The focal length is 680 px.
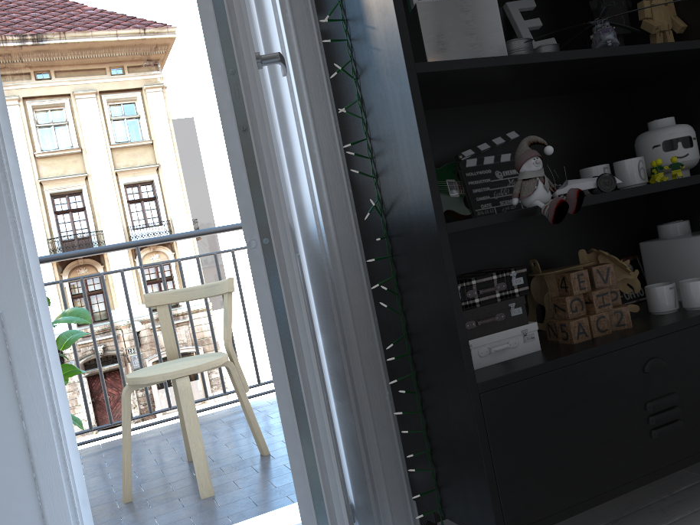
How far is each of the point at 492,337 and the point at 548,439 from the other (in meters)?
0.23

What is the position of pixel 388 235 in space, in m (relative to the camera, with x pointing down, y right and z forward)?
(-0.06, 0.08, 1.43)

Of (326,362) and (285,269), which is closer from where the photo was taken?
(285,269)

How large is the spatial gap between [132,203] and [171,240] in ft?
67.7

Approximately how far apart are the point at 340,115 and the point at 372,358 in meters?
0.56

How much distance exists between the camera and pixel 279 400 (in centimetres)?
111

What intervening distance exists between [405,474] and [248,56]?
102 cm

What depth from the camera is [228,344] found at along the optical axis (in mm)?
2622

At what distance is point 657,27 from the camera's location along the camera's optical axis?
1.65 metres

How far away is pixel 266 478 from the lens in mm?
2368

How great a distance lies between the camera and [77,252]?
3415 millimetres

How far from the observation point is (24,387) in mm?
1431

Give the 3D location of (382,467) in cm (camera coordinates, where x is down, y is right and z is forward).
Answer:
(48, 8, 157)

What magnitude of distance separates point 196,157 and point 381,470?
146ft

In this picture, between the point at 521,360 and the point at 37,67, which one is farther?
the point at 37,67

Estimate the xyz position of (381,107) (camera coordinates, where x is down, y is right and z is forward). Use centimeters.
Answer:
(-31, 6, 136)

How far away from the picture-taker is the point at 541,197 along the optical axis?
1344mm

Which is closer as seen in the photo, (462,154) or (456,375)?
(456,375)

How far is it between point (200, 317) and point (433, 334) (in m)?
22.9

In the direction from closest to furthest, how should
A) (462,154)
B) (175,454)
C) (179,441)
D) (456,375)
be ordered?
(456,375)
(462,154)
(175,454)
(179,441)

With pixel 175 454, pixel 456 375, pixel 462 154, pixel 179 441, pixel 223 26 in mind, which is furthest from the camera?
pixel 179 441

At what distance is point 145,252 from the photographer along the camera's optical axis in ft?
75.7

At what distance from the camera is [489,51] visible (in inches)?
53.6
